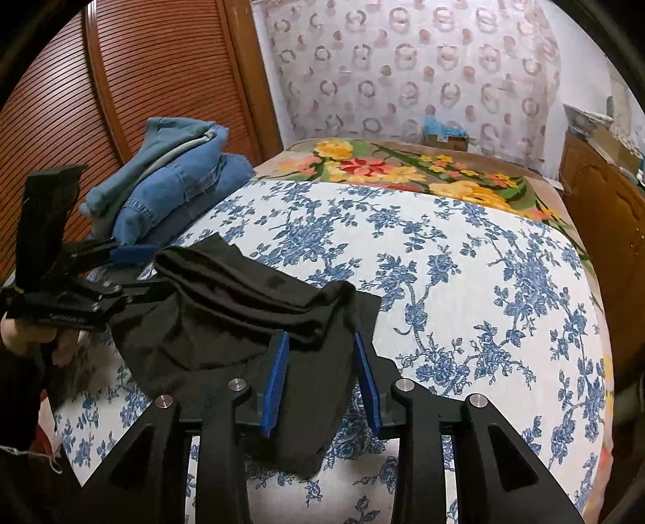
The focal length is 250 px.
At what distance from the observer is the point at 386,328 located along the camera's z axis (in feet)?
0.565

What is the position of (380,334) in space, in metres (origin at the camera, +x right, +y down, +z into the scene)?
(0.041, 0.040, 0.170)

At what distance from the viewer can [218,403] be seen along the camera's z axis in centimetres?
7.2

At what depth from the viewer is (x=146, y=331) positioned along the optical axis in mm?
162

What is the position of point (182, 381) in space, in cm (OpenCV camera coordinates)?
(-9.8, 7.4, 14.9)

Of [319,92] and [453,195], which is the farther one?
[319,92]

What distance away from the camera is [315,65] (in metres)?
1.469

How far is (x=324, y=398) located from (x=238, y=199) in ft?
1.023

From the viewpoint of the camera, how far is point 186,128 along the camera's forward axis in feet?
0.969

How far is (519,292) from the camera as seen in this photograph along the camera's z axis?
0.167m

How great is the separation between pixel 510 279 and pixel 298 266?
19.5 centimetres

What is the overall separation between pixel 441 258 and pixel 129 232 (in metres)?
0.336

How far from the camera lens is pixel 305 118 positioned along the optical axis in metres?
1.876

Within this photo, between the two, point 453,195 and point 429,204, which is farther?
point 453,195

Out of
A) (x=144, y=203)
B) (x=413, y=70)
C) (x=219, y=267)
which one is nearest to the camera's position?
(x=219, y=267)

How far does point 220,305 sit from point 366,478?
0.501 ft

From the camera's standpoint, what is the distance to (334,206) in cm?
29.2

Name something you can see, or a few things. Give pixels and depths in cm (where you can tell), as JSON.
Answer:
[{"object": "bed", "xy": [464, 290], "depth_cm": 18.1}, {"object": "wooden wardrobe doors", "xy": [133, 77]}]
